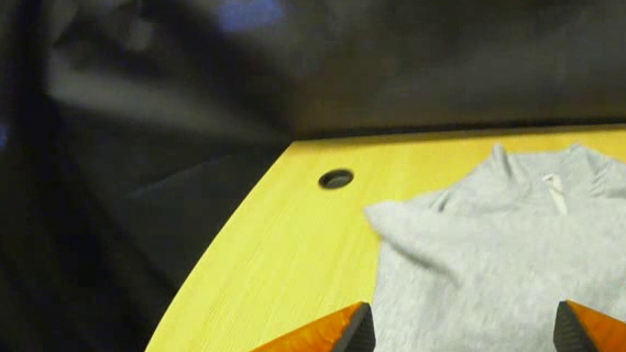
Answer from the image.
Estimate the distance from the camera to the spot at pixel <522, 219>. About 0.277 meters
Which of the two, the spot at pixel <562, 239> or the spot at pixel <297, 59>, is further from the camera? The spot at pixel <297, 59>
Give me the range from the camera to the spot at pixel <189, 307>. About 0.369 meters
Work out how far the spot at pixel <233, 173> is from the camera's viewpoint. About 0.666 meters
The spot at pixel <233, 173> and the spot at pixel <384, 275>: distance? About 0.448 meters
